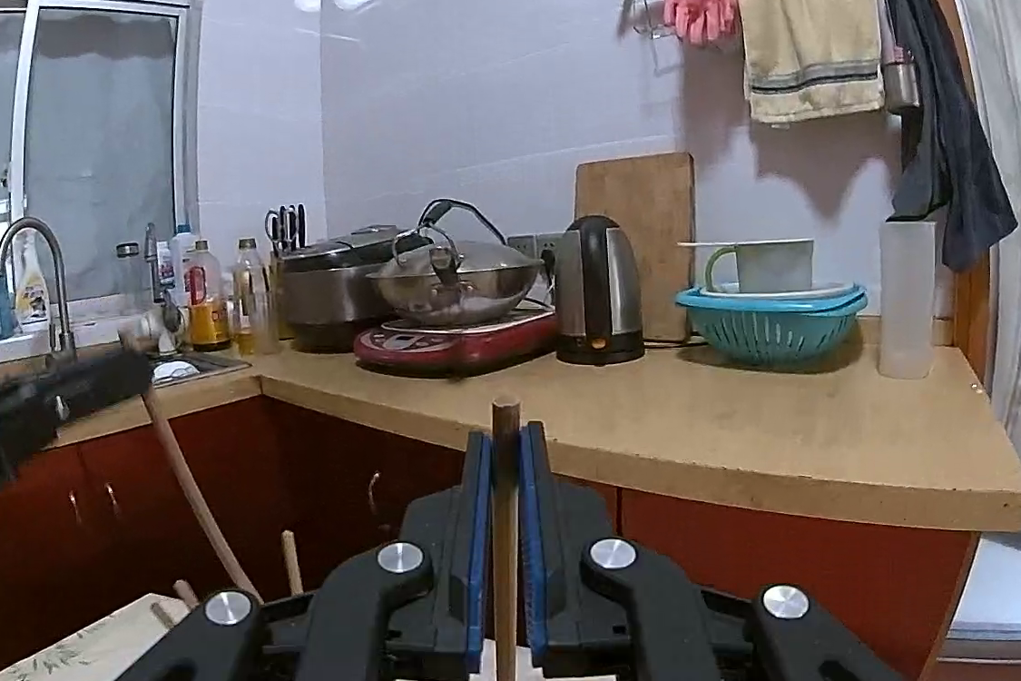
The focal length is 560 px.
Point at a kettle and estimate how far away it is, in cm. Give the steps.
Location: (595, 272)
Edge pixels: (555, 291), (639, 288)
Apparent size = sqrt((639 - 555)**2 + (291 - 288)**2) = 84 px
True size ~ 13.2 cm
Distance = focal length * true size / apparent size = 560 * 13.2 / 84 = 88.0 cm
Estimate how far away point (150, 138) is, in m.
1.39
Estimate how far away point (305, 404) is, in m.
0.86
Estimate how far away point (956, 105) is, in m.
0.59
